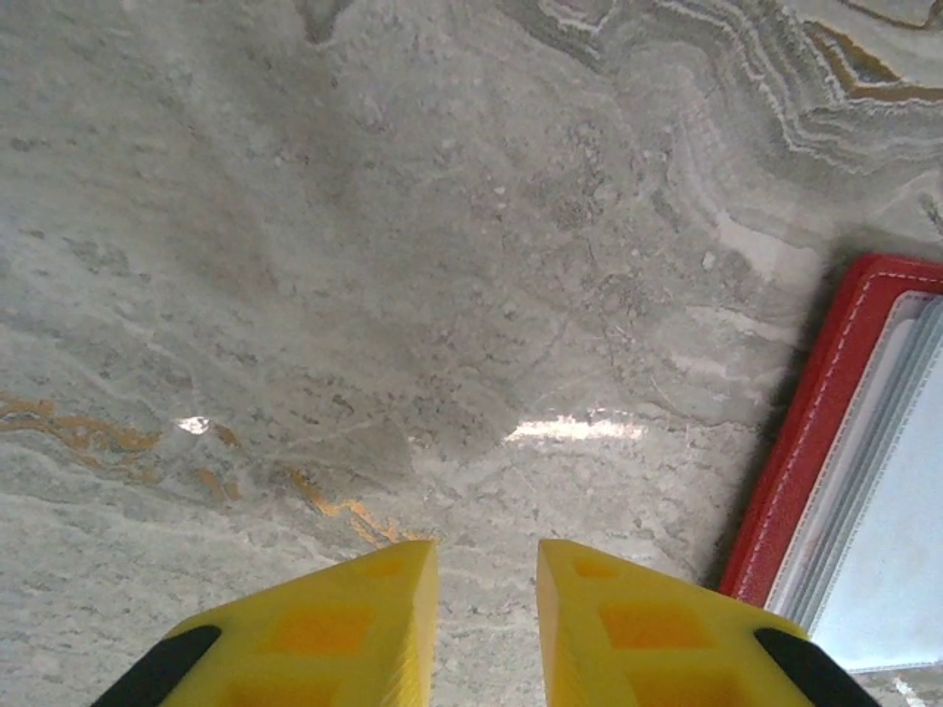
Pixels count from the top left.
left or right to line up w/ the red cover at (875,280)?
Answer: right
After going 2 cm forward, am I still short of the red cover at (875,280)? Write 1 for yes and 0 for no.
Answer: 1
